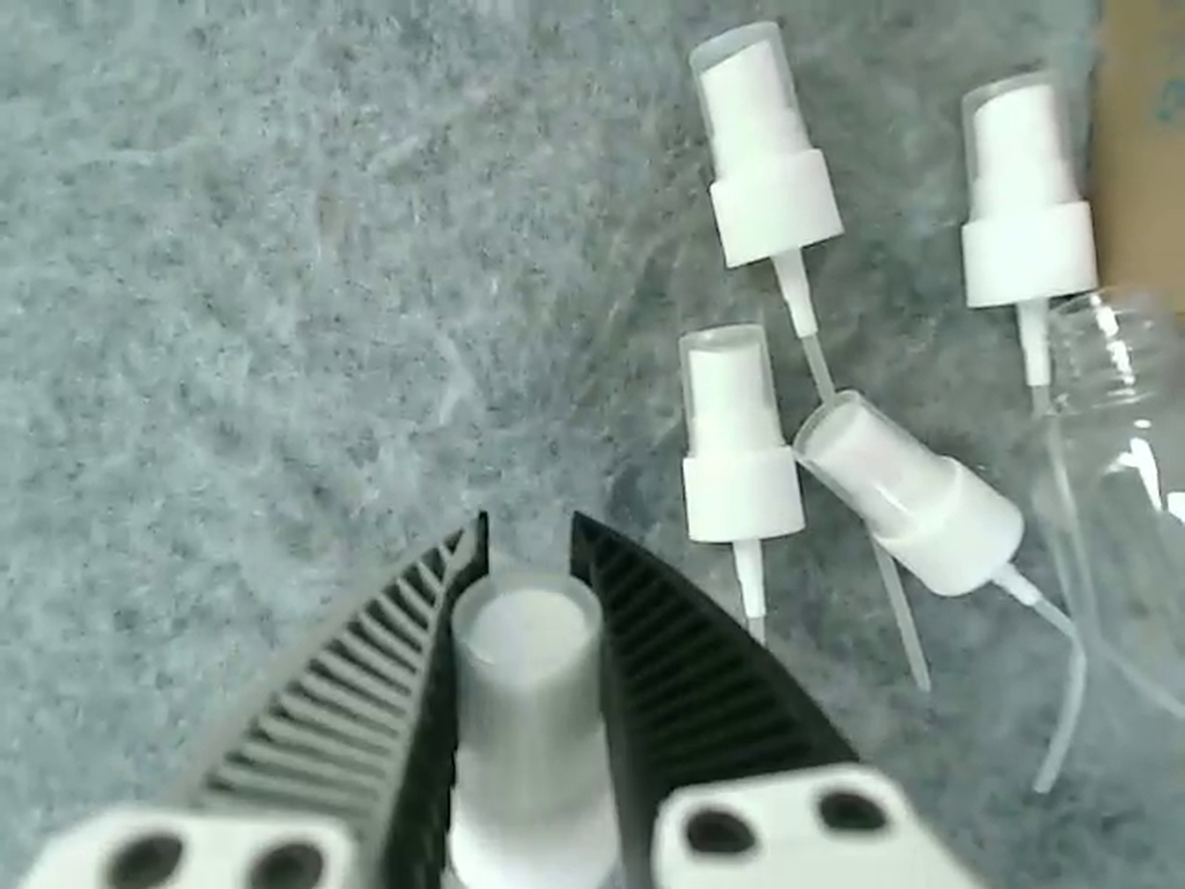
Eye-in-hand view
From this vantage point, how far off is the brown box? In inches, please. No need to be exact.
The estimated depth of the brown box from the camera is 6 inches.
